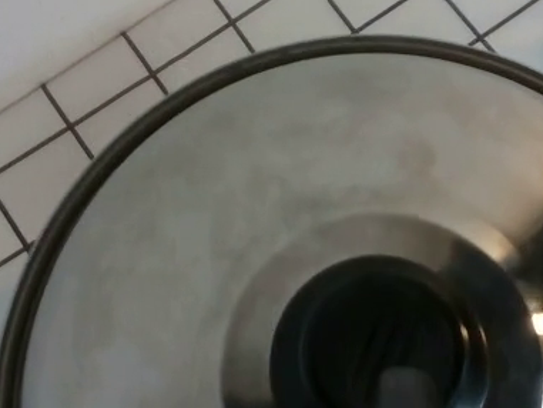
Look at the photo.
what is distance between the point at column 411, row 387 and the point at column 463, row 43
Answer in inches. 15.0 in
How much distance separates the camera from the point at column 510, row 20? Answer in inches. 18.1 in
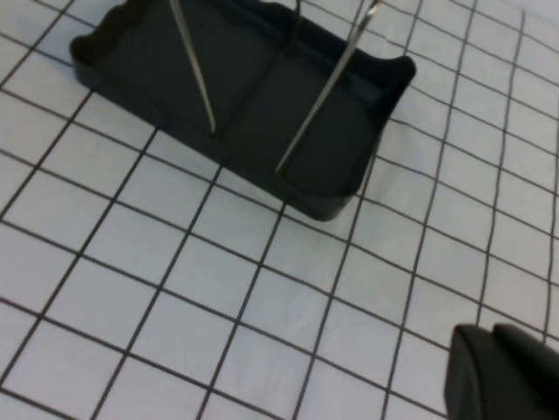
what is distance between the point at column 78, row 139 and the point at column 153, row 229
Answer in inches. 3.1 in
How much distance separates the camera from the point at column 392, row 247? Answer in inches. 14.3 in
